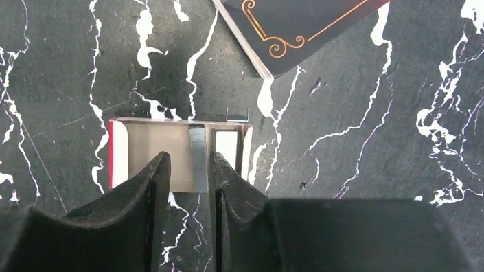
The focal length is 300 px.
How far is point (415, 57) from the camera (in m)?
0.17
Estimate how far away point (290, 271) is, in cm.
3.3
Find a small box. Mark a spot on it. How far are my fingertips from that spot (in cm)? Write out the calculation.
Where the fingertips would meet: at (188, 158), depth ~ 14.9 cm
Small box: at (143, 137), depth ~ 16.2 cm
Forward = object depth - fingertip depth = 16.2 - 14.9 = 1.3 cm
Right of the fingertips ~ -2.5 cm
Down from the fingertips ~ -1.0 cm
Total distance = sqrt(forward**2 + right**2 + down**2) = sqrt(1.3**2 + (-2.5)**2 + (-1.0)**2) = 3.0 cm
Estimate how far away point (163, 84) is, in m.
0.16
